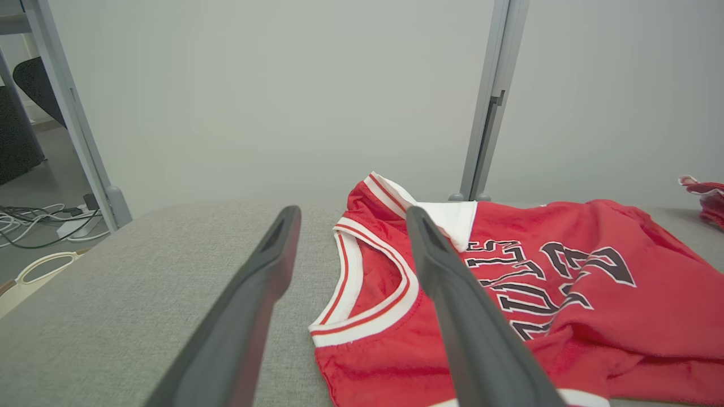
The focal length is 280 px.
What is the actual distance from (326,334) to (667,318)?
10.73 inches

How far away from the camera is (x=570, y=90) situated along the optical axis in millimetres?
605

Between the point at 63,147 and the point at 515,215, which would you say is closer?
the point at 515,215

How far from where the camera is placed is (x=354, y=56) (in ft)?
1.923

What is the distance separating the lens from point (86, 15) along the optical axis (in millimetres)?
552

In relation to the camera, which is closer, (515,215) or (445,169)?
(515,215)

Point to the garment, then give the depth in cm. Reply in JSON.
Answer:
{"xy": [622, 316], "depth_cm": 20.2}

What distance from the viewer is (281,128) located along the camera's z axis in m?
0.659

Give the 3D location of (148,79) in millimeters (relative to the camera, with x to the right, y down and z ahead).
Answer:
(-493, -269, 612)

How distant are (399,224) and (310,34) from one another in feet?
1.558

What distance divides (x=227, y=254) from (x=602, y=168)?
0.861m

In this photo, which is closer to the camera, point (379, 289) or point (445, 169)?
point (379, 289)

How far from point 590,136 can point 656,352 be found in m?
0.631

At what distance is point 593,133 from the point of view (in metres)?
0.648

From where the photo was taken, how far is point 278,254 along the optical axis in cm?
8.1

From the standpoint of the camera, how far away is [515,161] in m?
0.686

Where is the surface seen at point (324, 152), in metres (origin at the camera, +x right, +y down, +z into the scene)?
(-0.095, -0.109, 0.683)

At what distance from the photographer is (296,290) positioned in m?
0.256
